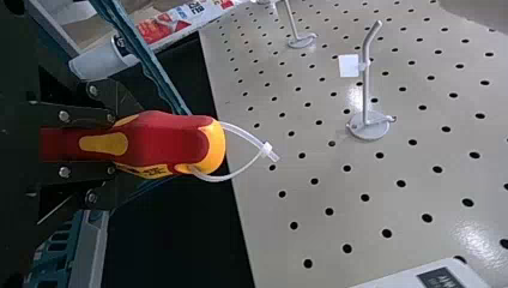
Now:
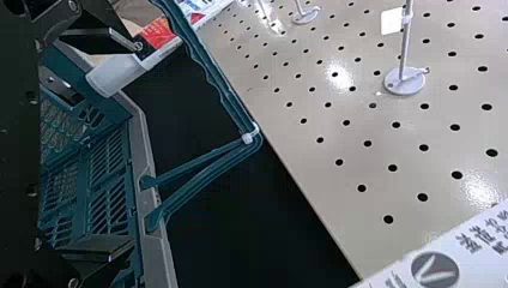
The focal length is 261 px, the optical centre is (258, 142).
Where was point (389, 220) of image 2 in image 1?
[309, 264]
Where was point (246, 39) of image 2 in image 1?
[241, 52]
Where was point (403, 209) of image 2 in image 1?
[325, 256]
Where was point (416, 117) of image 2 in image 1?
[368, 164]
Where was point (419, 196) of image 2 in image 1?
[345, 246]
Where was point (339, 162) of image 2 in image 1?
[282, 194]
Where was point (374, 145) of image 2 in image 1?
[320, 184]
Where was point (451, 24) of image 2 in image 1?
[430, 77]
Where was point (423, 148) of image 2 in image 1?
[364, 198]
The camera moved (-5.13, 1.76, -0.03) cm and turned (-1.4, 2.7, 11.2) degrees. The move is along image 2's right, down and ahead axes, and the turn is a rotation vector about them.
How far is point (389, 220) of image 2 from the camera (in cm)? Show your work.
Match in image 1: (309, 264)
Lens distortion: small
Without the rotation = (309, 264) rotated by (1.4, -2.7, -11.2) degrees = (318, 244)
Disparity in x = 318 - 389 = -71 px
Pixels from centre = 318 - 258 = 60 px
Depth = (focal length * move right - pixels from centre * move ahead) / disparity = (261 * (-5.13) - 60 * (-0.03)) / (-71) = (-1338.93 - (-1.8)) / (-71) = -1337.13 / (-71) = 18.8 cm
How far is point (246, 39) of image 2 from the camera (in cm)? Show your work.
Match in image 1: (241, 52)
Lens distortion: small
Without the rotation = (241, 52) rotated by (1.4, -2.7, -11.2) degrees = (210, 51)
Disparity in x = 210 - 246 = -36 px
Pixels from centre = 210 - 258 = -48 px
Depth = (focal length * move right - pixels from centre * move ahead) / disparity = (261 * (-5.13) - (-48) * (-0.03)) / (-36) = (-1338.93 - 1.44) / (-36) = -1340.37 / (-36) = 37.2 cm
